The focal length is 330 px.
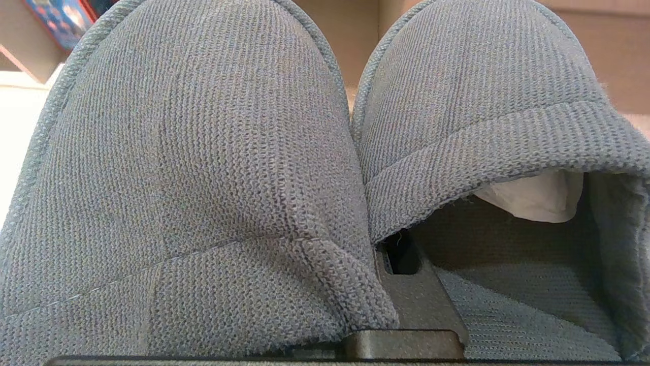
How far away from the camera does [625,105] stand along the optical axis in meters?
0.820

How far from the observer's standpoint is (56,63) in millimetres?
767

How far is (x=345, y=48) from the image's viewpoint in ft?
2.650

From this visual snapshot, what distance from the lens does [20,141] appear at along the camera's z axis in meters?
0.801
